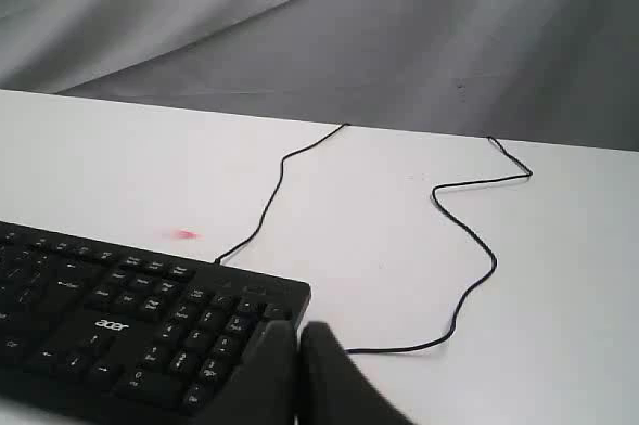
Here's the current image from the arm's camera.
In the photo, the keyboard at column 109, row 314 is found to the left of the gripper.
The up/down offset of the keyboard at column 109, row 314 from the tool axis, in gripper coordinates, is 10 cm down.
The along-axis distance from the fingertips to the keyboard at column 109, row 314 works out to 21 cm.
